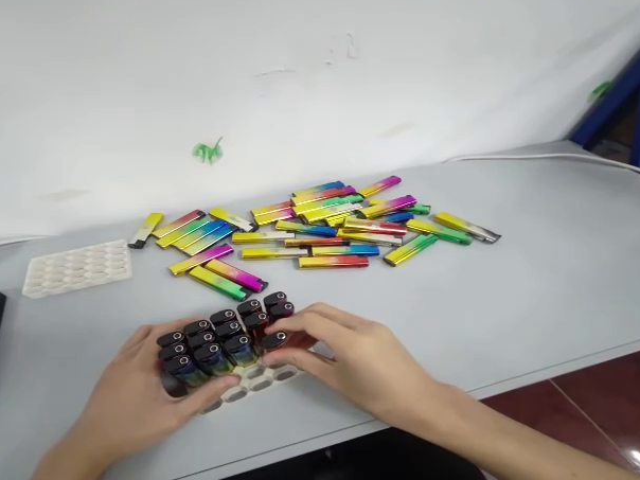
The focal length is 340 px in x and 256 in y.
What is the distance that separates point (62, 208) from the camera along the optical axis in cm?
41.9

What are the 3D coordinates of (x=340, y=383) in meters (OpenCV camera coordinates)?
(0.013, 0.131, 0.229)

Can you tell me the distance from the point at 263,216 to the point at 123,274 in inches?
7.92

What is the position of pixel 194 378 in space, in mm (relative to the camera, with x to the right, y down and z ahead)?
(-110, 159, 275)

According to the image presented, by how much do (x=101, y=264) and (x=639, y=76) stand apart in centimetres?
81.0

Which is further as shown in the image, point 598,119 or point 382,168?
point 598,119

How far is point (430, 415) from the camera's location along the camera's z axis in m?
0.218

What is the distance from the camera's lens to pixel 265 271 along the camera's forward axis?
1.261 feet

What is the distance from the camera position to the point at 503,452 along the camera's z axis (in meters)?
0.213

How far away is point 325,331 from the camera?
23.0 centimetres

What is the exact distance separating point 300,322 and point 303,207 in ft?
0.850

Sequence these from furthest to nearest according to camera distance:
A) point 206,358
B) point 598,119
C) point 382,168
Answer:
point 598,119 → point 382,168 → point 206,358

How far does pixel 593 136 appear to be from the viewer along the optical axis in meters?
0.661

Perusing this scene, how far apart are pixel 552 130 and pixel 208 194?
1.970 feet

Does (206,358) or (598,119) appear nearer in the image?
(206,358)

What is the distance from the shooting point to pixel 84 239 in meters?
0.429

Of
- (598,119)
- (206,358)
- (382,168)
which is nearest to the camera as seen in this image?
(206,358)

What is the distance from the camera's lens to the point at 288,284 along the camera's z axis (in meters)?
0.375

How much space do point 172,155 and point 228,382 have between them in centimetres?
35.5

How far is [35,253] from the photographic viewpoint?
407mm

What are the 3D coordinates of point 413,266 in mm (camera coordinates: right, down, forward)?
(107, 42, 409)

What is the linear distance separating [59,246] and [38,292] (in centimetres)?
11.1
